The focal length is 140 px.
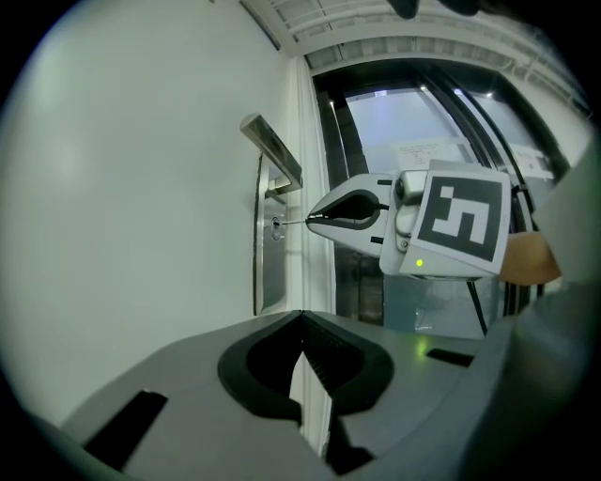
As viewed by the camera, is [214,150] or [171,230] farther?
[214,150]

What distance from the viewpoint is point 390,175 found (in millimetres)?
130

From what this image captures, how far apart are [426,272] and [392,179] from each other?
0.332 feet

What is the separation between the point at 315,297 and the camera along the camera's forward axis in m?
0.276

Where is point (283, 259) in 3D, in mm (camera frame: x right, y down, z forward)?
(-29, 31, 231)

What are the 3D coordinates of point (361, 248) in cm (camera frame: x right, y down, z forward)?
(6.2, 0.8, 13.9)

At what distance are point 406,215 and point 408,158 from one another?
0.746 m

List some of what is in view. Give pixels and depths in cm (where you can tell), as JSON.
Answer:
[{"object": "lever handle", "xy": [271, 149], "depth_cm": 13.5}, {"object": "keyhole", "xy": [275, 224], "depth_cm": 21.9}, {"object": "thin key", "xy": [294, 222]}, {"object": "white door", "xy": [142, 188]}, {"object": "steel lock plate", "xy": [266, 272], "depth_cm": 19.2}]

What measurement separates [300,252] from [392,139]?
2.719 feet

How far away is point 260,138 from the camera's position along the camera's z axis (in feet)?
0.389

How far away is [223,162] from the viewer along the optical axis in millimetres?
147

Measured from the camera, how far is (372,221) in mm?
136

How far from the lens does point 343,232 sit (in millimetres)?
152

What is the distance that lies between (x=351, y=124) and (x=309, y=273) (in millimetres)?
942

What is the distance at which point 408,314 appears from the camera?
486 mm

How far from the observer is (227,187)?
0.506 feet

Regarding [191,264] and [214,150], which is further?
[214,150]

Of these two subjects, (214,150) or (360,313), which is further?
(360,313)
